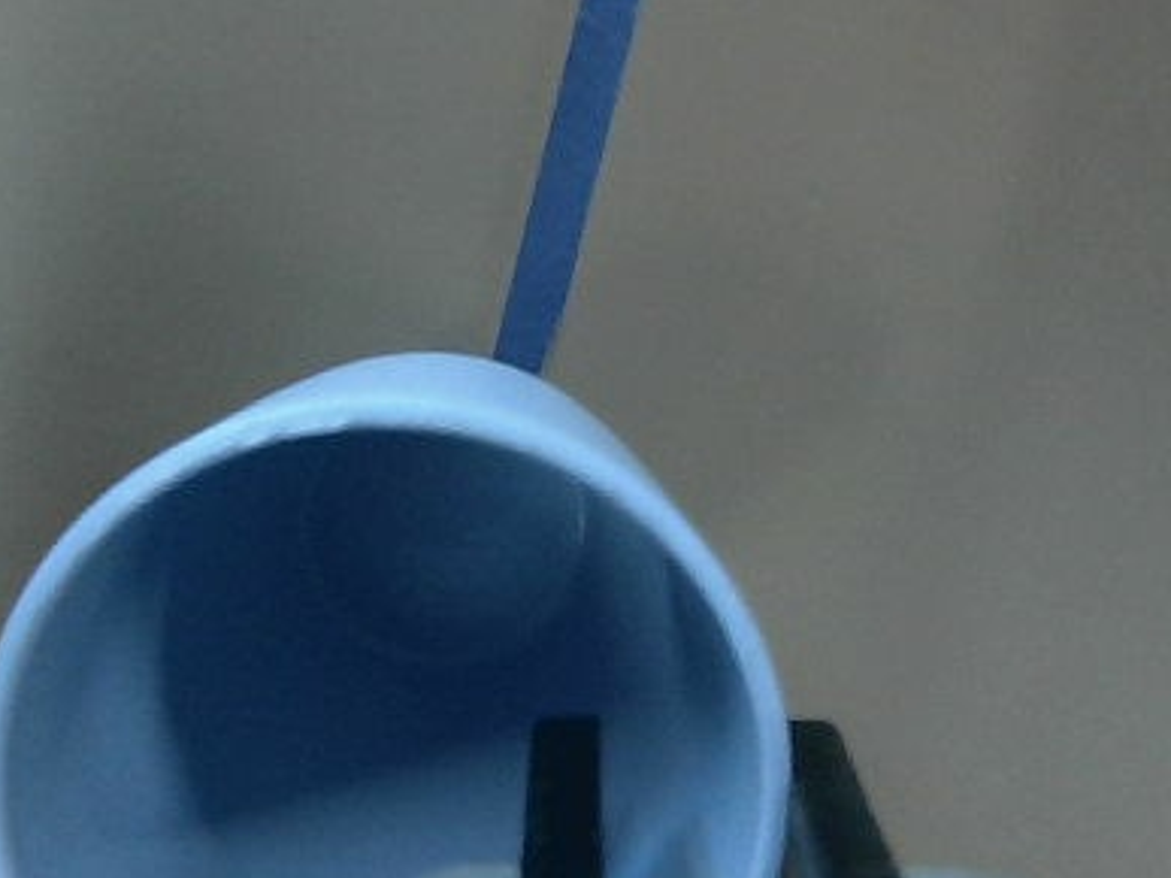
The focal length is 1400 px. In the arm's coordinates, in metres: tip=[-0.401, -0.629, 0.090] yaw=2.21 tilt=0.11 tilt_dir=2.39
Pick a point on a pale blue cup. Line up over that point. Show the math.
Pale blue cup: at (355, 725)
Where the gripper would land: (647, 726)
Error right in the image ≈ -0.040 m
Error up in the image ≈ -0.012 m
Image right, in the arm's axes = (cos(yaw), sin(yaw)) = (cos(2.21), sin(2.21)) = (-0.597, 0.803)
Image up, in the arm's axes = (-sin(yaw), cos(yaw)) = (-0.803, -0.597)
Move = error right · image right + error up · image up = -0.040 · (-0.597, 0.803) + (-0.012) · (-0.803, -0.597) = (0.034, -0.025) m
Goal = tip + move = (-0.401, -0.629) + (0.034, -0.025) = (-0.367, -0.654) m
Distance to move = √(0.034² + (-0.025)²) = 0.042 m
Lined up already (within 0.02 m)? 0.042 ≥ 0.02, so no
